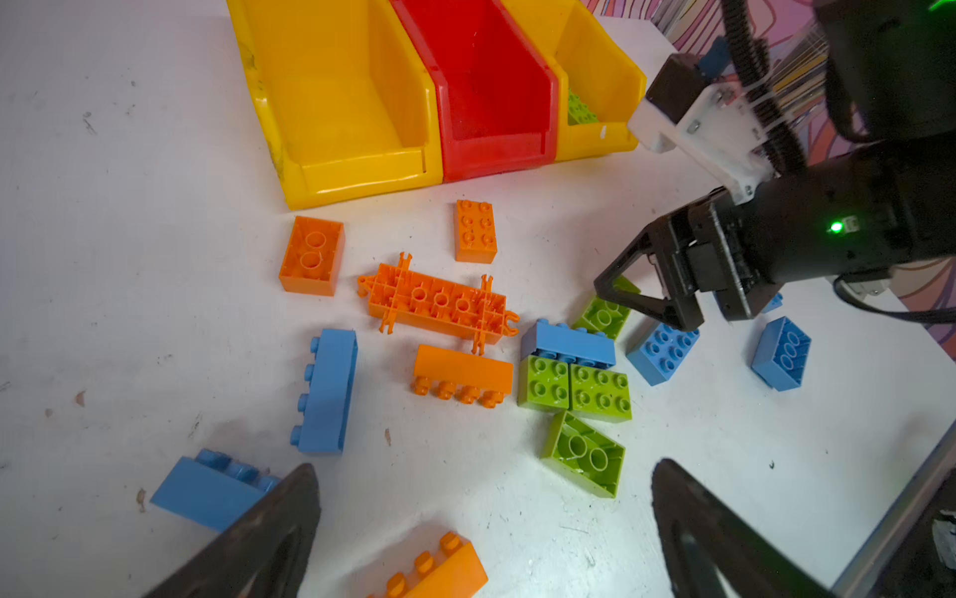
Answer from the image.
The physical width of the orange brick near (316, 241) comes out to 3.6 cm.
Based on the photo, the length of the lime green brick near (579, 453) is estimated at 5.3 cm.
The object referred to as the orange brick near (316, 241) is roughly 5.2 cm long.
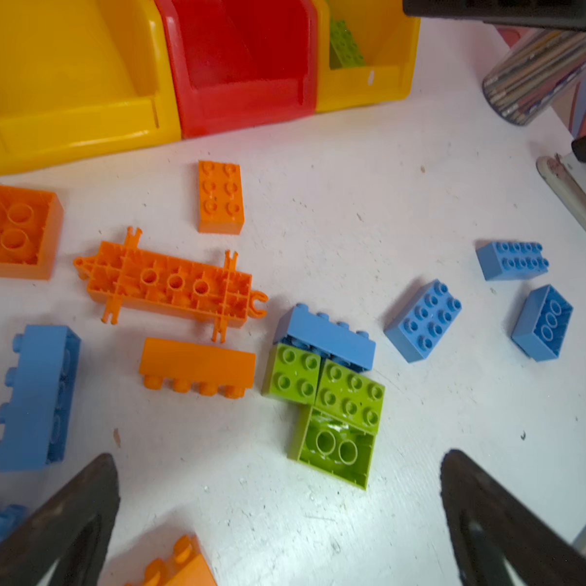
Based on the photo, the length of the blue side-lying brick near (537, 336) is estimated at 6.9 cm.
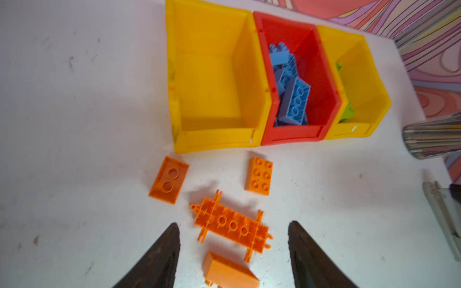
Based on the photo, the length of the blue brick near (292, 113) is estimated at 7.0 cm.
